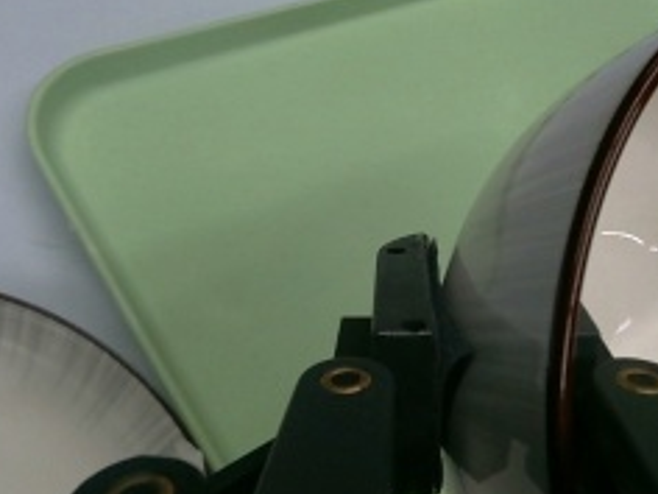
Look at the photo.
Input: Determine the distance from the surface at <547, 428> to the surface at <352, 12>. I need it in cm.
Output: 25.2 cm.
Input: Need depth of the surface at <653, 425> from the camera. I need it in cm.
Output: 6.0 cm.
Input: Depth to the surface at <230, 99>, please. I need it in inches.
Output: 9.8 in.
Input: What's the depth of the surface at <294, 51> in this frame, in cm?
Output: 26.7 cm.
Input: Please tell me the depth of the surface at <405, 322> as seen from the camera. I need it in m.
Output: 0.085 m.
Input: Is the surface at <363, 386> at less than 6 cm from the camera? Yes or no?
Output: No.
